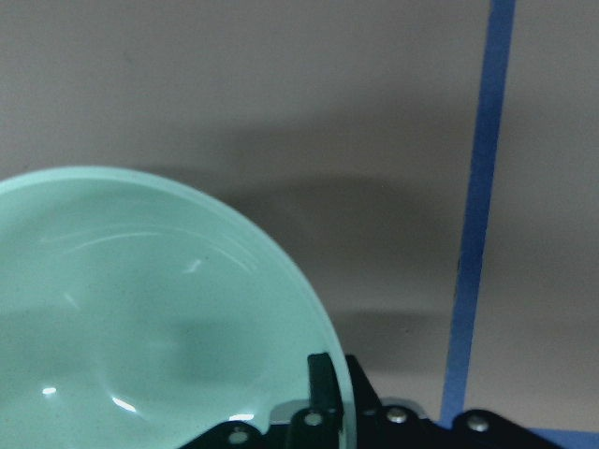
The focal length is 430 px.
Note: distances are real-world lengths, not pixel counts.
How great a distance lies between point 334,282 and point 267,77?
8.8cm

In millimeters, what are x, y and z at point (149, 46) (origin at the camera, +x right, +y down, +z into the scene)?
(-60, -71, 172)

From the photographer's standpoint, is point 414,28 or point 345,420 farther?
point 414,28

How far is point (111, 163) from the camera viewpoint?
7.07 inches

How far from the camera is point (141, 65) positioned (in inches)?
6.80

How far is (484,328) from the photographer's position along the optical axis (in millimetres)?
183

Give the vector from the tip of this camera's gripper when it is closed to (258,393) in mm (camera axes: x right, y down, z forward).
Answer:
(-30, 12, 20)

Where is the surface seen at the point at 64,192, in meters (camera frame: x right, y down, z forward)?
(-0.081, -0.012, 0.148)

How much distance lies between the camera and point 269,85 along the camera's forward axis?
6.77 inches

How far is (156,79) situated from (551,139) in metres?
0.16

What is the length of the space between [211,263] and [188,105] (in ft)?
0.21

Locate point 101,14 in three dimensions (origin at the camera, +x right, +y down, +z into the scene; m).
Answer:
(-0.079, -0.083, 0.170)

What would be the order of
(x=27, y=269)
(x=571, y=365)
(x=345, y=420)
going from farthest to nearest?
(x=571, y=365) → (x=27, y=269) → (x=345, y=420)

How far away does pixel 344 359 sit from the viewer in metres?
0.15

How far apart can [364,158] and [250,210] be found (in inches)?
2.01

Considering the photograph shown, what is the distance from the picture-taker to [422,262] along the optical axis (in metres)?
0.18

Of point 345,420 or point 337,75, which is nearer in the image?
point 345,420

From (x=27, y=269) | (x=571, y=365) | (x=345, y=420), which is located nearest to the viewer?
(x=345, y=420)

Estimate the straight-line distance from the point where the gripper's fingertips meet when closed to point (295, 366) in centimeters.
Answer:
1.9

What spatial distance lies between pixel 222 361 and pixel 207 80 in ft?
0.38

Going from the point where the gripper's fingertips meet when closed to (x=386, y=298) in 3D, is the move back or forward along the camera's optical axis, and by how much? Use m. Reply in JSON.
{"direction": "forward", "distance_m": 0.023}

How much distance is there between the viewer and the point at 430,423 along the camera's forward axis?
112 mm

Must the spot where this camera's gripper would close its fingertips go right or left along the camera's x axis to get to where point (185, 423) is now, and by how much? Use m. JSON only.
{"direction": "left", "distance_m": 0.062}

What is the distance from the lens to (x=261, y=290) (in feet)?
0.56

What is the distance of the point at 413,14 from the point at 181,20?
9.0cm

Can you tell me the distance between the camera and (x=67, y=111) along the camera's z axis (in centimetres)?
17.7

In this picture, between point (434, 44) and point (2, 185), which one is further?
point (434, 44)
